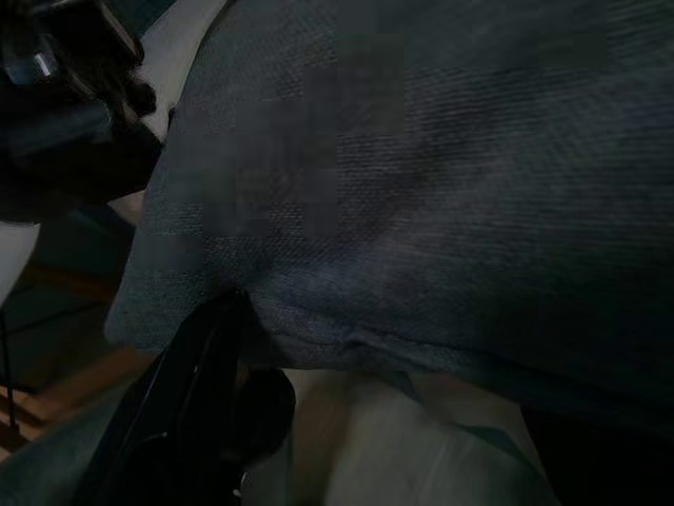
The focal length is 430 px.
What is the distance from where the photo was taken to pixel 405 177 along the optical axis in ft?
0.22

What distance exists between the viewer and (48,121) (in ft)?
0.34

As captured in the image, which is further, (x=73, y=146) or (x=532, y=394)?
(x=73, y=146)

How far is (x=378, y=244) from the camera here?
7.4cm

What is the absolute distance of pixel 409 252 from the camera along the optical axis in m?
0.07

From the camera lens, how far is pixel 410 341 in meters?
0.08

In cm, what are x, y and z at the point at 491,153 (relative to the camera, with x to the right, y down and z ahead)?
(2.2, -1.3, 6.0)

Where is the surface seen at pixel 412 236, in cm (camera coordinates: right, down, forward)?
(1.2, -0.2, 6.9)

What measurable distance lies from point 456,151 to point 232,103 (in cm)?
5.0

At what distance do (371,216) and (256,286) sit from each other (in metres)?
0.04

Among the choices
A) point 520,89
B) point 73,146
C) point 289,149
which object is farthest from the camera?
point 73,146

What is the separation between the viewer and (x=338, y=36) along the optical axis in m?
0.07

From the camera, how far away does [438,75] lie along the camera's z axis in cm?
6.2

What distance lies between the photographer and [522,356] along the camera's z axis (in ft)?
0.22

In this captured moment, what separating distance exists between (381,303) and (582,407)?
0.117ft

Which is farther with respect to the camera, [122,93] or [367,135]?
[122,93]

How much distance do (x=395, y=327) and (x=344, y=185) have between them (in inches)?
1.11

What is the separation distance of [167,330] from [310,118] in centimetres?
7.1

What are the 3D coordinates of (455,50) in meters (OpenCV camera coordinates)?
(0.017, -0.028, 0.061)

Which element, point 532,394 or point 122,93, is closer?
point 532,394

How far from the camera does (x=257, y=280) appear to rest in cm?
9.5

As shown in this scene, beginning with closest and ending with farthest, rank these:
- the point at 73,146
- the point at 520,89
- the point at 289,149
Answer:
1. the point at 520,89
2. the point at 289,149
3. the point at 73,146

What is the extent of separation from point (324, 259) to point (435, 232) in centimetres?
2.5
